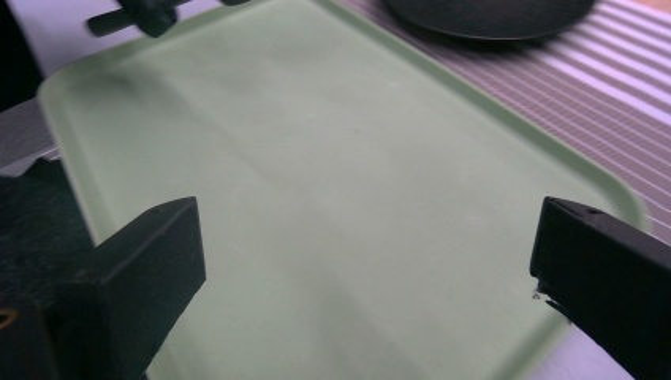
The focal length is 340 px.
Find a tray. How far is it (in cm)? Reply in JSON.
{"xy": [369, 178], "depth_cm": 22.7}
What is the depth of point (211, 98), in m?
0.278
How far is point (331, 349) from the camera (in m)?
0.169
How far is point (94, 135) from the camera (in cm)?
26.0
